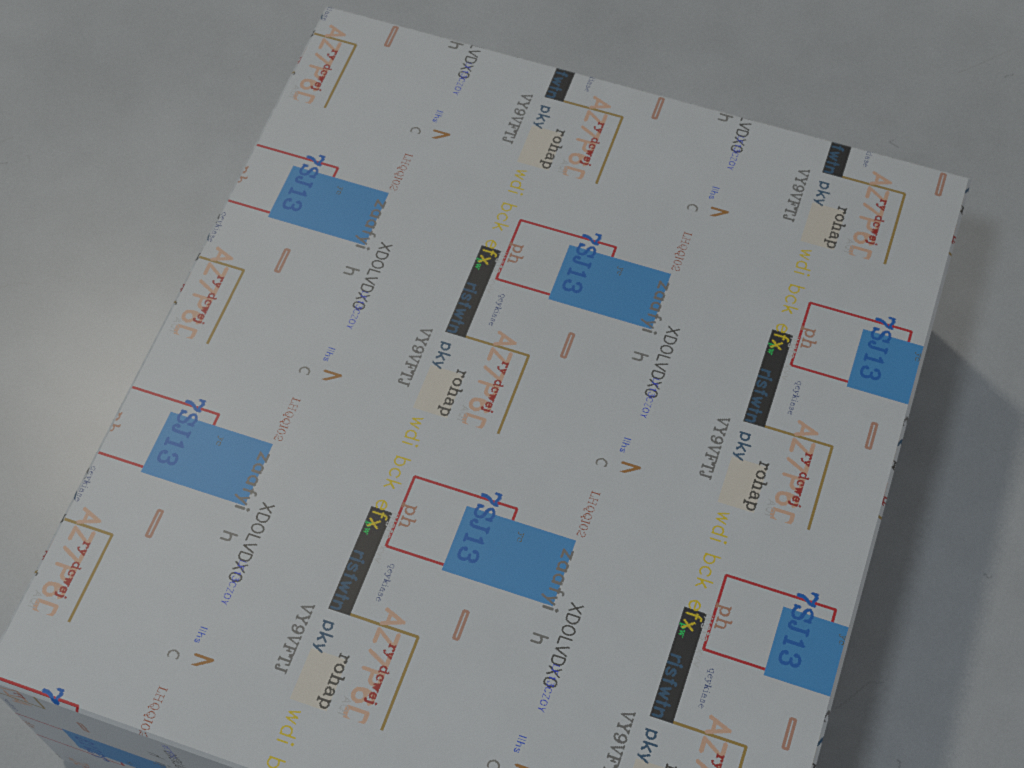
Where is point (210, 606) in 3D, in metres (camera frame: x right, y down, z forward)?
(-0.060, 0.045, 0.327)

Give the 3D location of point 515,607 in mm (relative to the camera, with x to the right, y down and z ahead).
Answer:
(1, 45, 326)

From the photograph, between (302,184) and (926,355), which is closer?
(302,184)

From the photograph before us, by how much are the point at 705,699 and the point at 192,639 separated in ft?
0.33

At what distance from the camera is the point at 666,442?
34.2 cm

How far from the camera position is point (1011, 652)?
38.5 cm

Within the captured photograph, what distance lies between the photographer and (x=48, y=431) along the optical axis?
0.42 m

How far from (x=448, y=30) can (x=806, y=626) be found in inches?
8.96

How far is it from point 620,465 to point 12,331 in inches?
7.14

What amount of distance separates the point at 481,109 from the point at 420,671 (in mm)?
137

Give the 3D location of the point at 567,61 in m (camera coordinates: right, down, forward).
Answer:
(0.016, -0.093, 0.469)

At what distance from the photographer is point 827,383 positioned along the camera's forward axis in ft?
1.14

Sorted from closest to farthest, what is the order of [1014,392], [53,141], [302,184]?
[302,184] → [1014,392] → [53,141]

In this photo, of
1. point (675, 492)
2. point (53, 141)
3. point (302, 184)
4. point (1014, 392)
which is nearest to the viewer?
point (675, 492)

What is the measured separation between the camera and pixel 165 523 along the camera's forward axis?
335 mm

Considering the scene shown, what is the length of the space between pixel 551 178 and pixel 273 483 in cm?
9.6

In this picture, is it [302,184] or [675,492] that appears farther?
[302,184]

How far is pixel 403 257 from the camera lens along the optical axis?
1.196ft

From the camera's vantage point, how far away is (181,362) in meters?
0.35

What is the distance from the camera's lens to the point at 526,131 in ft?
1.25

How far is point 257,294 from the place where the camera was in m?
0.36

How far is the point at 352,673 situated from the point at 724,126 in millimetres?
154

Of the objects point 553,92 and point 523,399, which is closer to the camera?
point 523,399
